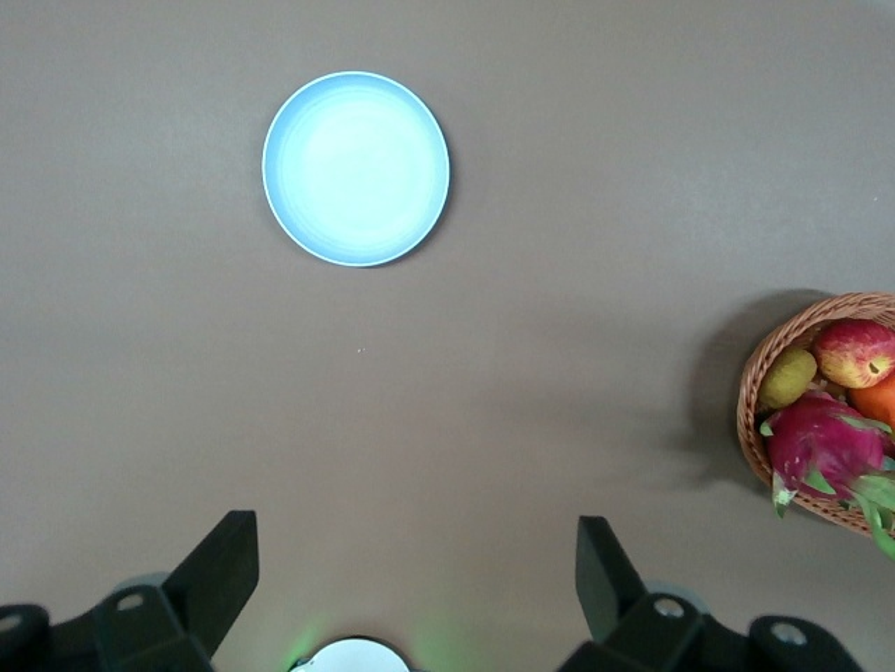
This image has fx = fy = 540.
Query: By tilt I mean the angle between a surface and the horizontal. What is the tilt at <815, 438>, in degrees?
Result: 67
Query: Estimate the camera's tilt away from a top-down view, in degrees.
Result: 11
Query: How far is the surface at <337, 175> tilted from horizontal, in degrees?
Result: 2
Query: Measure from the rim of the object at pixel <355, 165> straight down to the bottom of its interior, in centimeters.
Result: 1.4
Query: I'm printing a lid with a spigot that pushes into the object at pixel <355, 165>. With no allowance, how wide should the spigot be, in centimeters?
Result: 18.4
